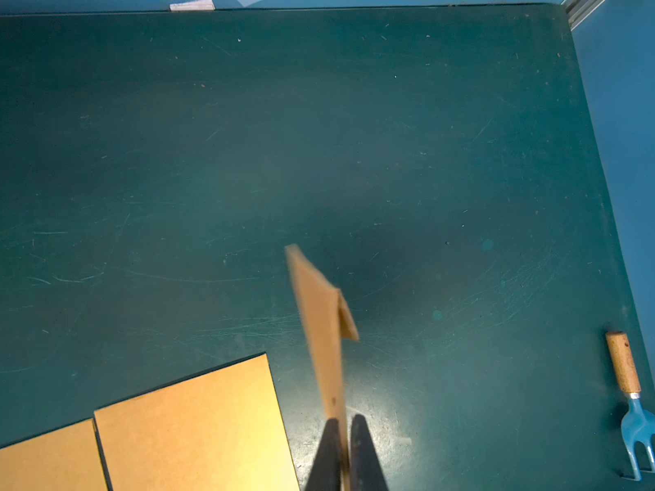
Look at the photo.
Query: distance from camera to the spot at (544, 430)?
[A] 34 cm
[B] 136 cm
[C] 68 cm
[D] 272 cm
Result: A
Query: Work out how much farther the spot at (409, 78) lies from the camera than the spot at (170, 456) does.
[A] 20 cm
[B] 39 cm
[C] 10 cm
Result: C
Query: Range to the spot at (152, 133)?
[A] 32 cm
[B] 15 cm
[C] 7 cm
[D] 66 cm
Result: A
Query: Say the depth of the spot at (268, 253).
[A] 105 cm
[B] 32 cm
[C] 58 cm
Result: B
Query: In three-dimensional space, how far apart are the spot at (409, 78) and the spot at (152, 133)?
[A] 32 cm
[B] 58 cm
Result: A
